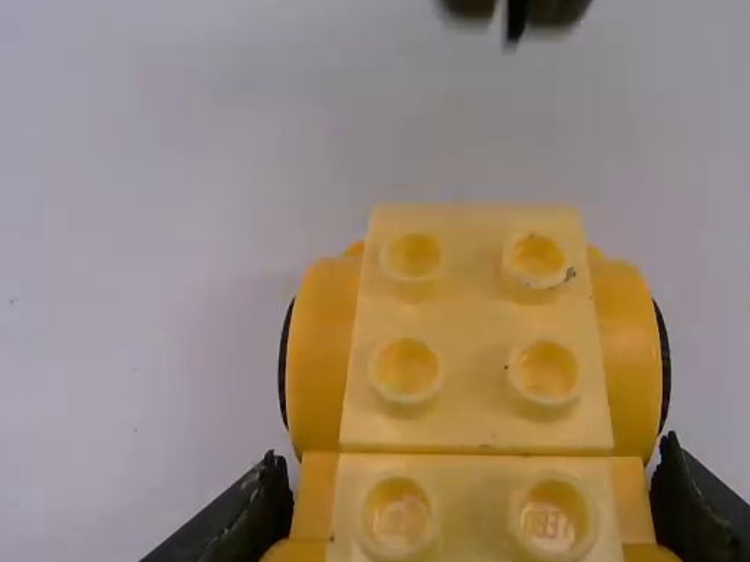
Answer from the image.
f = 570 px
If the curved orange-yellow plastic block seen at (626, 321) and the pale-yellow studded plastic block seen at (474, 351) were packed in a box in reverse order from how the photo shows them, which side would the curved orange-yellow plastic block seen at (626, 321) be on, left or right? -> left
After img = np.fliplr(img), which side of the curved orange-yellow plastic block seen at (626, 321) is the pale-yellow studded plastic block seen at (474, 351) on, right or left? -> right
